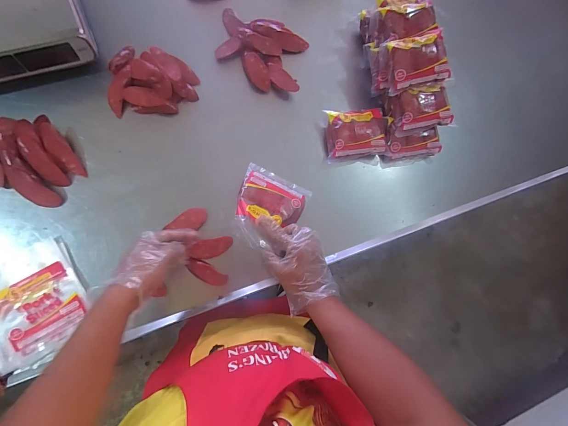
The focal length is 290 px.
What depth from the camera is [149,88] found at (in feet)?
1.986

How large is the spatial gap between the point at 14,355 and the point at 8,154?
362 mm

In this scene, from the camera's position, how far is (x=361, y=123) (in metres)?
0.652

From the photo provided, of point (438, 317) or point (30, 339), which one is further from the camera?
point (438, 317)

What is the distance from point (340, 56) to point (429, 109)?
25.2cm

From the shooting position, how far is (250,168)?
0.641m

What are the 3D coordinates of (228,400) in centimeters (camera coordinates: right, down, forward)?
(-5.9, 19.8, 30.6)

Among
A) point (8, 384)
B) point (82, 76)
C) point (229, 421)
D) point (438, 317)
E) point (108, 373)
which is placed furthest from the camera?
point (438, 317)

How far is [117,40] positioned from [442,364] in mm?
1769

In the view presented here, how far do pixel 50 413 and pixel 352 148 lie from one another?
0.654 meters

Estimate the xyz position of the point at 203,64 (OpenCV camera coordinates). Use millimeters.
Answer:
(-184, -338, 663)

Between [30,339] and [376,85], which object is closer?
[30,339]

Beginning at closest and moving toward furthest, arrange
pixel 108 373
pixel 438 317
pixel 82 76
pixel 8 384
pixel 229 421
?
pixel 229 421
pixel 108 373
pixel 8 384
pixel 82 76
pixel 438 317

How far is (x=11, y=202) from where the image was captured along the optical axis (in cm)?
55.4

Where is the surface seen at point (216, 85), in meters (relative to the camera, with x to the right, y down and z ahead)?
(-0.155, -0.293, 0.666)

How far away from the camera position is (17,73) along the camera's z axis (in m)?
0.556

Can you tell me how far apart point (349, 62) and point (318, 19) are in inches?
5.26

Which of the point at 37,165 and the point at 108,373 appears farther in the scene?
the point at 37,165

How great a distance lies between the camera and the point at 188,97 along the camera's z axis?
24.98 inches

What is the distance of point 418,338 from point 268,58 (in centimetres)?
142.3

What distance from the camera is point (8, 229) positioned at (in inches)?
21.36

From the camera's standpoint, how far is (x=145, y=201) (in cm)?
61.5

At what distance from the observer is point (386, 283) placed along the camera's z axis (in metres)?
1.487
